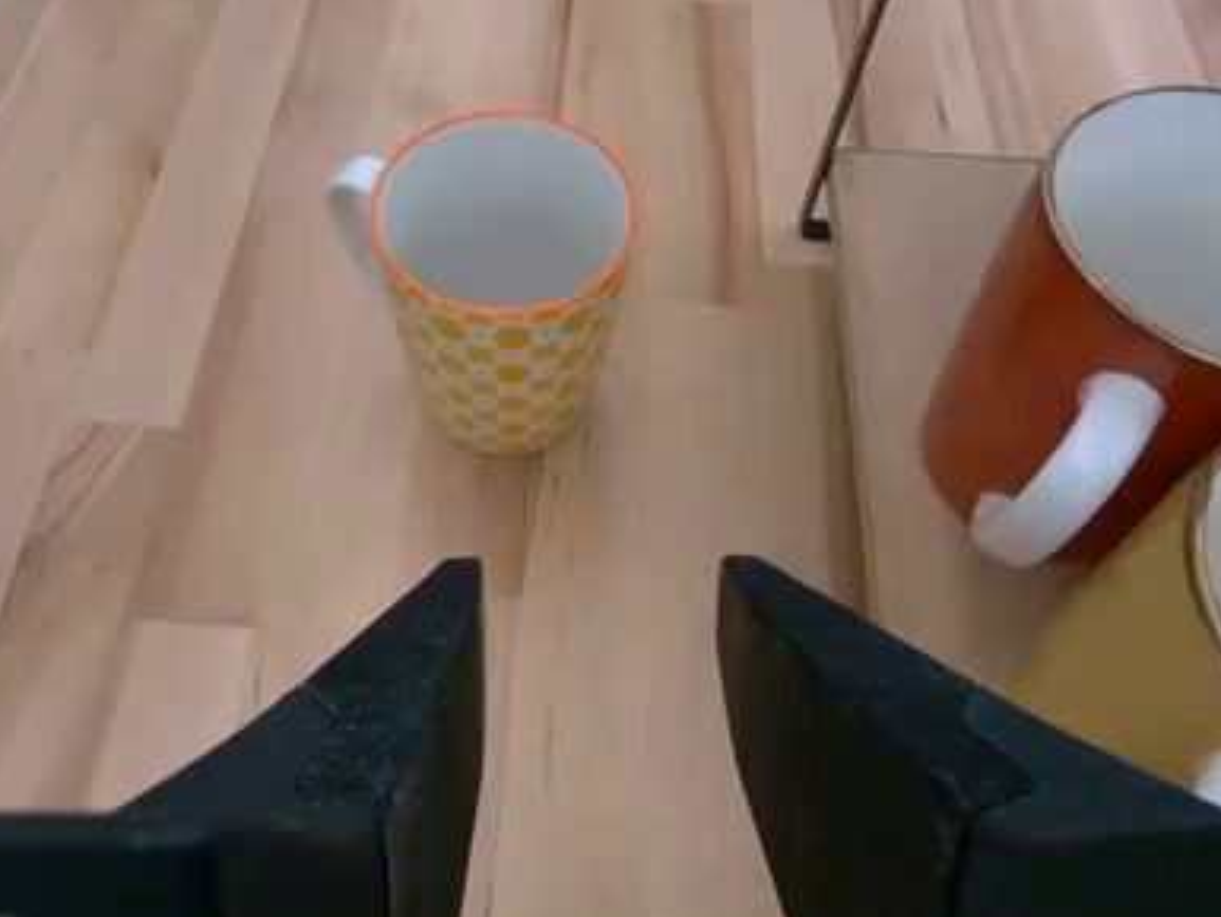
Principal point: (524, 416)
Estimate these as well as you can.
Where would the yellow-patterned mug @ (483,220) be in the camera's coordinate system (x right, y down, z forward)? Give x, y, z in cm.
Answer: [-1.1, -7.1, 36.5]
